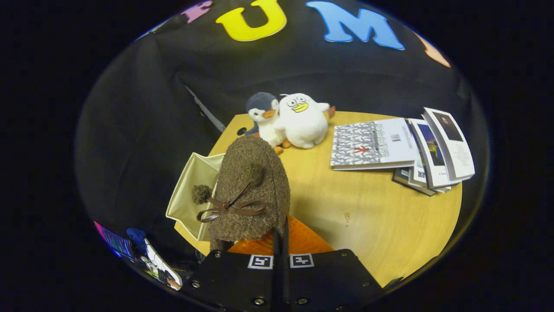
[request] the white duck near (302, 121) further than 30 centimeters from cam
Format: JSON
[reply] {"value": true}
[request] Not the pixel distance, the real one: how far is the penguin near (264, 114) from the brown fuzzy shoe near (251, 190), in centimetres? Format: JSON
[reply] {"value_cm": 32.8}
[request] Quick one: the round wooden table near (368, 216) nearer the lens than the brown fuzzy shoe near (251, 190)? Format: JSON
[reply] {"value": false}
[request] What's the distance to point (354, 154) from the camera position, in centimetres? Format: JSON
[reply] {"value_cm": 36.3}
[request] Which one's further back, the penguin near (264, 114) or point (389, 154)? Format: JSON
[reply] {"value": "penguin near (264, 114)"}
